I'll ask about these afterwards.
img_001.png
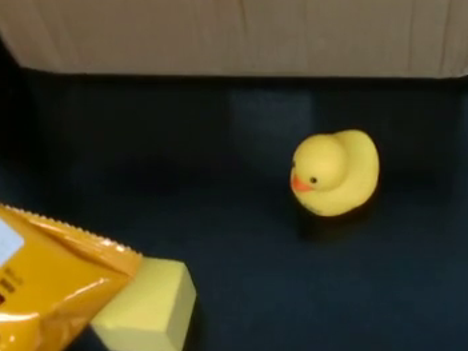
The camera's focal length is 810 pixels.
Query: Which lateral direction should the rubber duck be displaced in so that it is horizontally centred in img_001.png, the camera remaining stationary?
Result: left
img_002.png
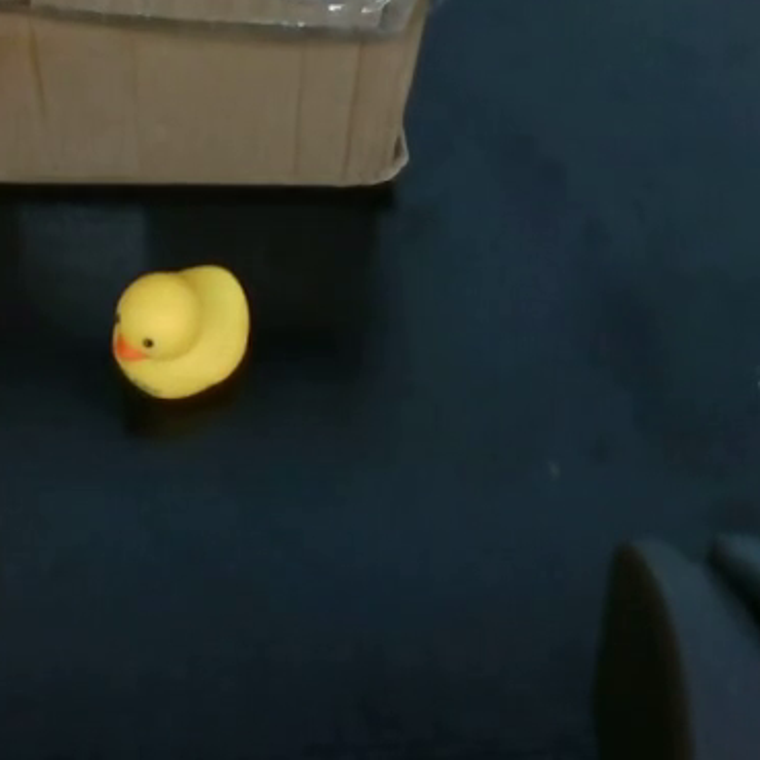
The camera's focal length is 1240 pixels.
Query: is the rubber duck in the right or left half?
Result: left
